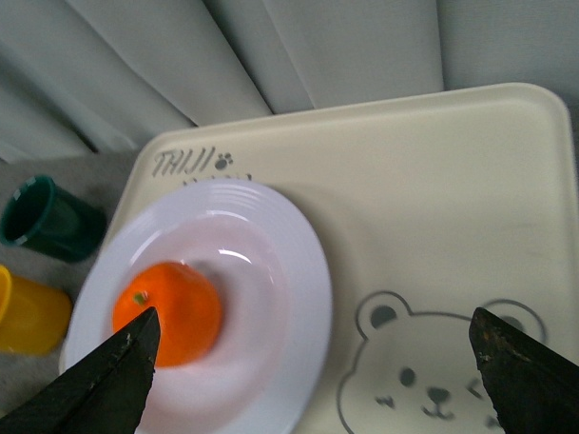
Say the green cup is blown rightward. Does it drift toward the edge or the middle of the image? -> the middle
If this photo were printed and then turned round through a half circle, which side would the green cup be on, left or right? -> right
